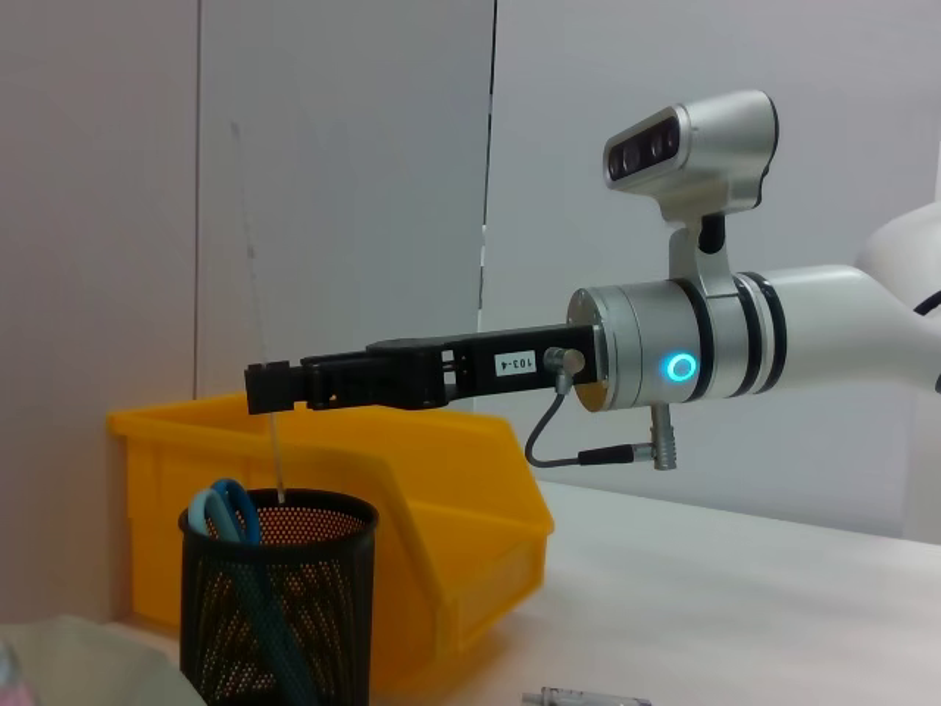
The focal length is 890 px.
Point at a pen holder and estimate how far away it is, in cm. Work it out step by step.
Position in the image: (278, 602)
Edge pixels: (181, 592), (372, 592)
Span in the image = 372 − 181 = 191 px
Physical span ≈ 7.7 cm
Distance from the camera = focal length × physical span / span in the image = 890 × 7.7 / 191 = 35.9 cm
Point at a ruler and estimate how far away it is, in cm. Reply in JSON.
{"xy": [258, 309], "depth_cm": 58.7}
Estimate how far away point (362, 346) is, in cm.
72.6
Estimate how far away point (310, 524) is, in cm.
41.9
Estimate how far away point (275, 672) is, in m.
0.35
